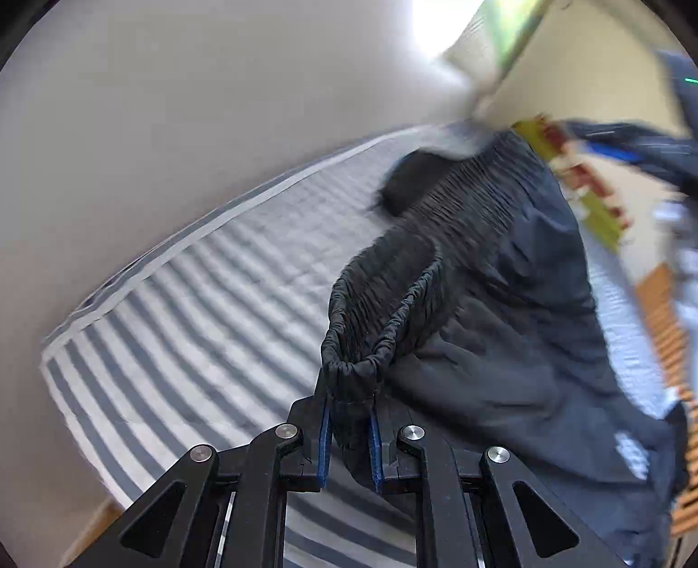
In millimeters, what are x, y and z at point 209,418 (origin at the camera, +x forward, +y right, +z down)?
(148, -88, 83)

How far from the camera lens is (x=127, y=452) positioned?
11.0 centimetres

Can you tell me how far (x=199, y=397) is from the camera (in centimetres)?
15.3

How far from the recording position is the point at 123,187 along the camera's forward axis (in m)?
0.178

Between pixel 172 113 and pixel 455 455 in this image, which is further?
pixel 172 113

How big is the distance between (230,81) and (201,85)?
0.035m

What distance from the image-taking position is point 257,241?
253mm

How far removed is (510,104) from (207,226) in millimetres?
1883

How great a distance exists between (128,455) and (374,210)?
35.0 centimetres

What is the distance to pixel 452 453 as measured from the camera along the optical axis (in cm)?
5.9

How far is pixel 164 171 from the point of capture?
0.215 meters

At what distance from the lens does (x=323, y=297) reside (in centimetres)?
23.7

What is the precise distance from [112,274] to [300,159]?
1.011 feet

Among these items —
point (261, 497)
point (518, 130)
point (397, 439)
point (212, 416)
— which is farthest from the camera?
point (518, 130)

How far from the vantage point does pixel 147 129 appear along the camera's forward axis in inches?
6.63

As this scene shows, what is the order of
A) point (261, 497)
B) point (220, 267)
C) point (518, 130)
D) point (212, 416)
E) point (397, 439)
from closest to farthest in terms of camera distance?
point (261, 497)
point (397, 439)
point (212, 416)
point (220, 267)
point (518, 130)

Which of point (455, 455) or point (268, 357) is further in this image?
point (268, 357)

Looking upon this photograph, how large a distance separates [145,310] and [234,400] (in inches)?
3.85

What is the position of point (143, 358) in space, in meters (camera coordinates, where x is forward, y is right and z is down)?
(0.152, -0.142, 0.049)

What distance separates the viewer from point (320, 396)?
8.8 cm

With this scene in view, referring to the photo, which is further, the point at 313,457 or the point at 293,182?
the point at 293,182

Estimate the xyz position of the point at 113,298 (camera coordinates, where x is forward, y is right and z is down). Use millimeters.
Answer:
(166, -187, 9)

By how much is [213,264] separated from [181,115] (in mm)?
148
